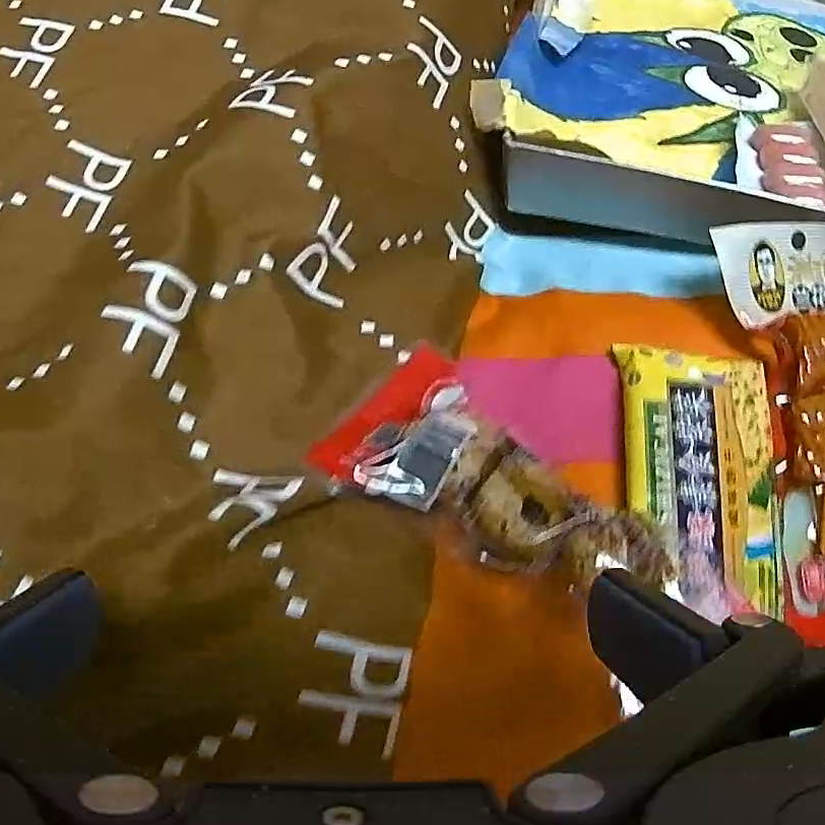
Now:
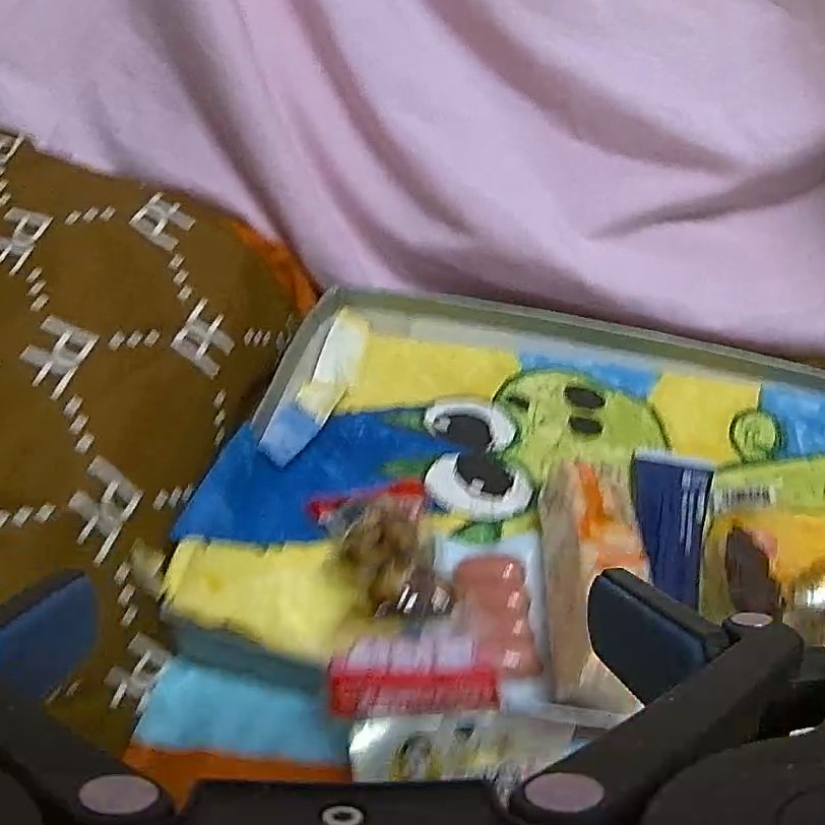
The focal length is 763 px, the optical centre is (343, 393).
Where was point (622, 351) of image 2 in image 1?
[822, 3]
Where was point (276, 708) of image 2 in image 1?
[605, 256]
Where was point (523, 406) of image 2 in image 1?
[749, 38]
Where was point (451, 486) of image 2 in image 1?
[709, 87]
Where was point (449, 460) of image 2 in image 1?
[700, 69]
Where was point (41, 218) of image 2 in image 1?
out of view
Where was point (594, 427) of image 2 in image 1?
[813, 58]
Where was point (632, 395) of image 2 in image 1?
out of view
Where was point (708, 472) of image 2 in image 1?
out of view
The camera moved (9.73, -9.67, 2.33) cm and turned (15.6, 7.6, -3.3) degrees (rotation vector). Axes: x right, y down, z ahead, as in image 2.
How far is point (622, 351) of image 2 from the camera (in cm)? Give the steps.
Match in image 1: (822, 3)
Lens distortion: too large to triangulate
Depth ≈ 44.8 cm
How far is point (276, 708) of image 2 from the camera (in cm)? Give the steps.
Match in image 1: (605, 256)
Lens distortion: too large to triangulate
Depth ≈ 29.5 cm
